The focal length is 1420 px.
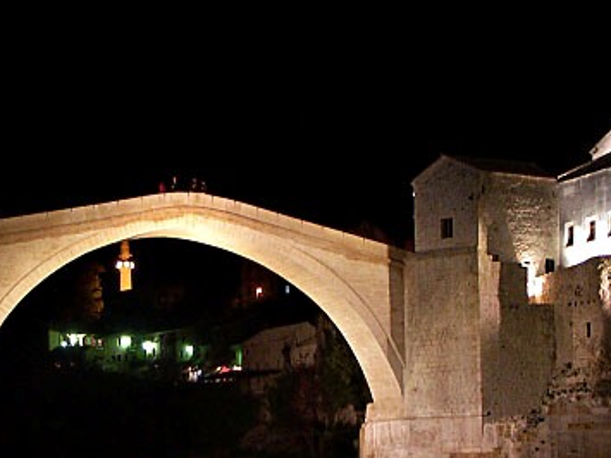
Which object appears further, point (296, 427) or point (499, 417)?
point (296, 427)

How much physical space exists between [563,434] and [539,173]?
10181mm

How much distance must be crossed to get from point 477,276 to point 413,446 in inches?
259

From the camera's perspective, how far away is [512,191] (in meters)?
51.1

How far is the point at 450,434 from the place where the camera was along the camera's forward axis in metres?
50.1

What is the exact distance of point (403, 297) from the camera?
52319 mm

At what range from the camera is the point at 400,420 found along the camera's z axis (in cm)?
5180

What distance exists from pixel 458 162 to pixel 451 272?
3.91m

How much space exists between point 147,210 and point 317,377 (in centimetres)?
1832

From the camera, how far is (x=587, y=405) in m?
47.2

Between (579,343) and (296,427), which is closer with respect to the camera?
(579,343)

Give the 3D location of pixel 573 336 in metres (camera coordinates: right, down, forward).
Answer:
(9.24, 3.72, 49.22)

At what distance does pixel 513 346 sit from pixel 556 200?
19.5 feet

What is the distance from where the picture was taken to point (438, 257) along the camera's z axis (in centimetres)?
5123

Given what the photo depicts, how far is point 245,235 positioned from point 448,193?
7.35 m

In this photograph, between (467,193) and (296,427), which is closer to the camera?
(467,193)

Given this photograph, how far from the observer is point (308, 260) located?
169ft

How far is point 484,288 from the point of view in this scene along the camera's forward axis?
50.0 m

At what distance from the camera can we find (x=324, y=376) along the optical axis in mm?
61876

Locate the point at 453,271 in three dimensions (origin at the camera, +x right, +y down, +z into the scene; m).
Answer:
(5.26, 1.52, 50.84)

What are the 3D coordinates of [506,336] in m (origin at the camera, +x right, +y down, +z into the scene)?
(7.02, 3.77, 49.76)
